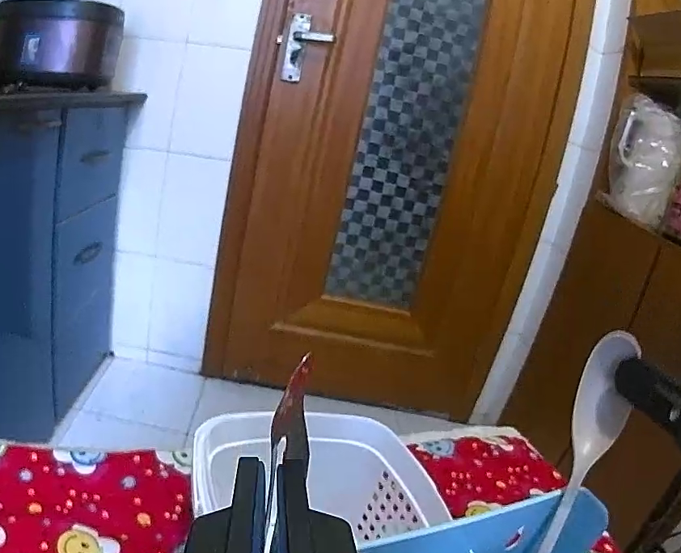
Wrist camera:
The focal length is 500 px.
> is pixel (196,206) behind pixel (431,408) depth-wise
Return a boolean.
False
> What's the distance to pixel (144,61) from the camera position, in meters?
Around 1.15 m.
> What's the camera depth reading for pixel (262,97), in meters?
Around 1.19 m.
